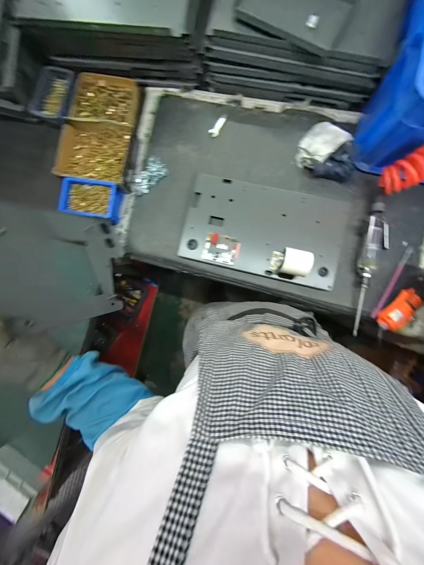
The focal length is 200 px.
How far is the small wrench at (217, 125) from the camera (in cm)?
56.6
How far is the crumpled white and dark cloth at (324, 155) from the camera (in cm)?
51.9
